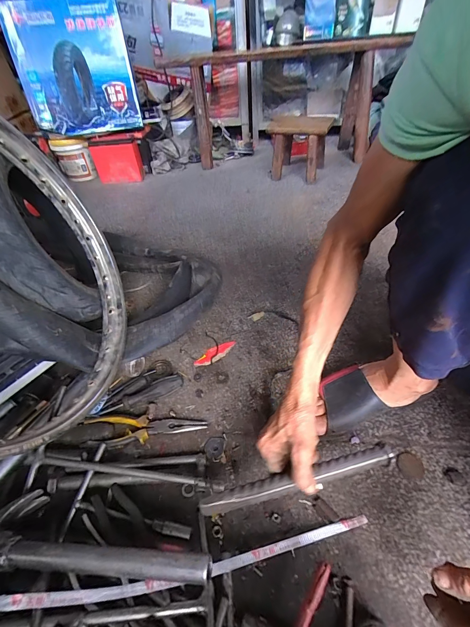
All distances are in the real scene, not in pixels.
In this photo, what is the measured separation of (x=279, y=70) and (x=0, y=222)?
1.883 meters

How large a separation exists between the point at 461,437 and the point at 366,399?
174 mm

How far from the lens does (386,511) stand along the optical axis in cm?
39.7

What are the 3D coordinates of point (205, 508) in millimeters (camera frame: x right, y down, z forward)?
(-33, 217, 334)

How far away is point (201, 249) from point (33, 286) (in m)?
0.499

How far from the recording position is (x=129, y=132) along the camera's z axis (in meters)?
1.317

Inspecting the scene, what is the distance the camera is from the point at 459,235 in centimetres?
20.1

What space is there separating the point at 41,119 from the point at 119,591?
1.618 meters

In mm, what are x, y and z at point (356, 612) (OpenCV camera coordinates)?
(132, 325, 326)

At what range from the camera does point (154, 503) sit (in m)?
0.414

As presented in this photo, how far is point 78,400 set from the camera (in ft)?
1.438

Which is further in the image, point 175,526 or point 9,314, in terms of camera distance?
point 9,314

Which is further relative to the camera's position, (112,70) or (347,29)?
(347,29)

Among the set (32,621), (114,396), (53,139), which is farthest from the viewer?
(53,139)

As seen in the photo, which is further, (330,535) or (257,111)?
(257,111)

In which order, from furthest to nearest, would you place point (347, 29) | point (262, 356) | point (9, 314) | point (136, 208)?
1. point (347, 29)
2. point (136, 208)
3. point (262, 356)
4. point (9, 314)

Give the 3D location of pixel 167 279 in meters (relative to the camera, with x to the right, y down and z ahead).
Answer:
(-0.177, -0.090, 0.792)

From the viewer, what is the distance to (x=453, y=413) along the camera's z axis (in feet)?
1.610

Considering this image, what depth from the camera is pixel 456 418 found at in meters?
0.484

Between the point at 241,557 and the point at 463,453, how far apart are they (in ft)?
1.169

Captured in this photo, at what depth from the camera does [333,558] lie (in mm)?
363

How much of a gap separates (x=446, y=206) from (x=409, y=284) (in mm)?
80

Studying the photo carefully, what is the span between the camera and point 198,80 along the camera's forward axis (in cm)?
133.4
